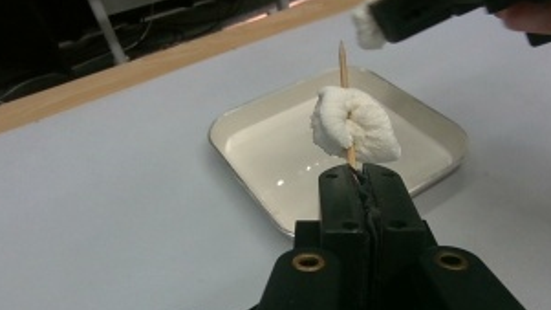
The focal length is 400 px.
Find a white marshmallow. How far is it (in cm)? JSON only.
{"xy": [352, 123], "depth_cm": 10.0}
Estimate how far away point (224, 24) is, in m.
1.936
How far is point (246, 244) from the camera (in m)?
0.248
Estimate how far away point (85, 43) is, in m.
1.826
